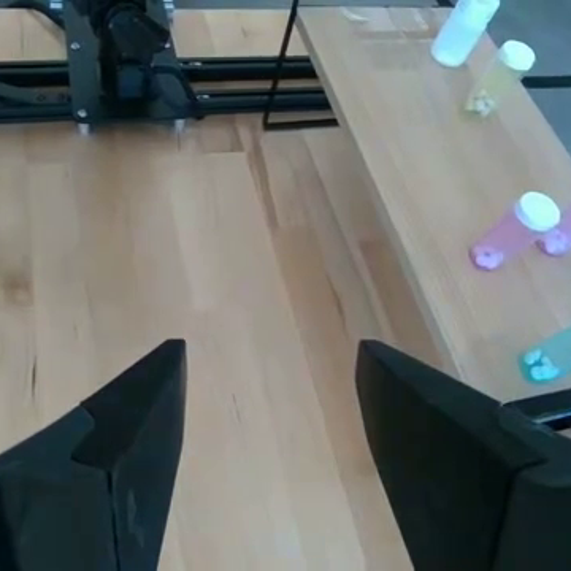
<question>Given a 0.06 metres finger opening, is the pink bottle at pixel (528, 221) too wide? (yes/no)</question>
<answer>No.</answer>
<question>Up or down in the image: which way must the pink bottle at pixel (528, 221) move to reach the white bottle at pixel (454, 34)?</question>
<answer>Up.</answer>
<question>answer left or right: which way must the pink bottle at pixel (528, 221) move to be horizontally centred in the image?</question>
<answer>Left.</answer>
